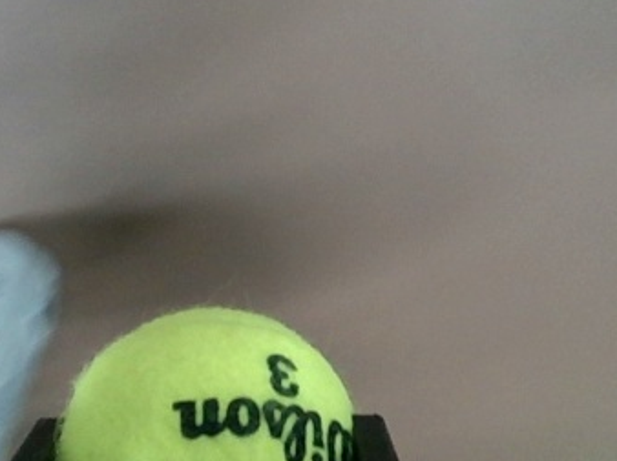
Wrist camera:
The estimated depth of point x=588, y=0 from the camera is 31.4 cm.
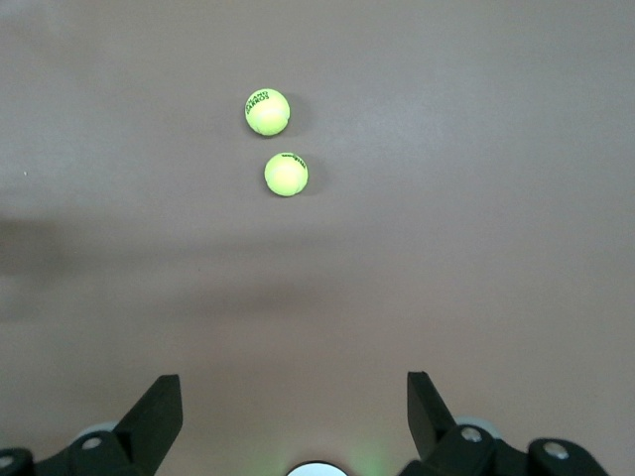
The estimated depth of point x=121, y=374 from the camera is 71.1 cm.
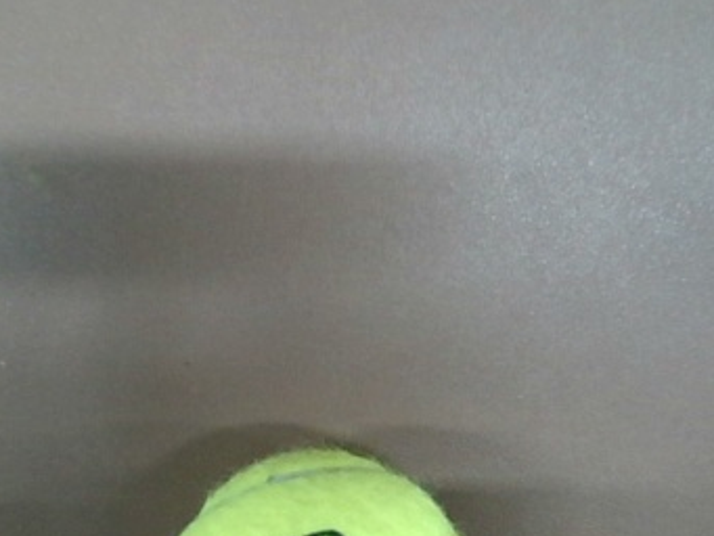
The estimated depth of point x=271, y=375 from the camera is 19.7 cm.
